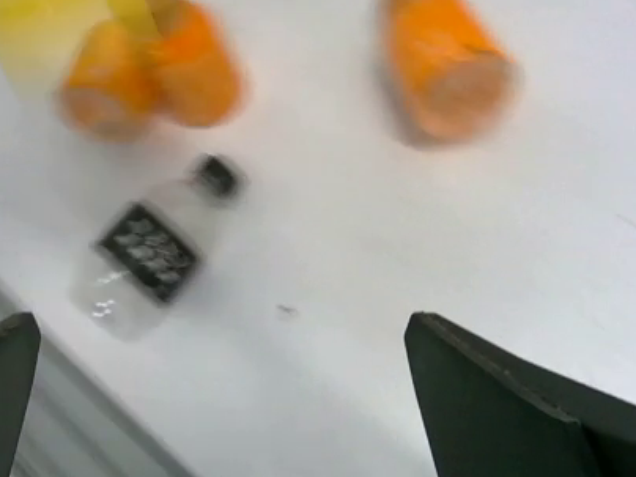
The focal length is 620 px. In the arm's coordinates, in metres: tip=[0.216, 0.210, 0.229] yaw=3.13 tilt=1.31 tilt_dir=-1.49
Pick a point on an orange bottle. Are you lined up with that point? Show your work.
Orange bottle: at (452, 73)
Spot straight below the gripper: (368, 445)
Gap right in the picture ≈ 0.080 m
Gap up in the picture ≈ 0.192 m
Picture right, in the arm's axes = (cos(yaw), sin(yaw)) = (cos(3.13), sin(3.13)) = (-1.000, 0.012)
Picture up, in the arm's axes = (-sin(yaw), cos(yaw)) = (-0.012, -1.000)
Move = gap right × picture right + gap up × picture up = 0.080 × (-1.000, 0.012) + 0.192 × (-0.012, -1.000) = (-0.082, -0.191) m
Target = tip + move = (0.216, 0.210) + (-0.082, -0.191) = (0.134, 0.019) m
Length of the move = √((-0.082)² + (-0.191)²) = 0.208 m
Lined up (within 0.02 m)? 0.208 ≥ 0.02, so no
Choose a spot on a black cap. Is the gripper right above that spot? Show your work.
Black cap: at (214, 172)
Spot straight below the gripper: (368, 445)
Gap right in the picture ≈ -0.077 m
Gap up in the picture ≈ 0.174 m
Picture right, in the arm's axes = (cos(yaw), sin(yaw)) = (cos(3.13), sin(3.13)) = (-1.000, 0.012)
Picture up, in the arm's axes = (-sin(yaw), cos(yaw)) = (-0.012, -1.000)
Move = gap right × picture right + gap up × picture up = -0.077 × (-1.000, 0.012) + 0.174 × (-0.012, -1.000) = (0.075, -0.175) m
Target = tip + move = (0.216, 0.210) + (0.075, -0.175) = (0.291, 0.035) m
Length of the move = √(0.075² + (-0.175)²) = 0.190 m
Lined up (within 0.02 m)? 0.190 ≥ 0.02, so no
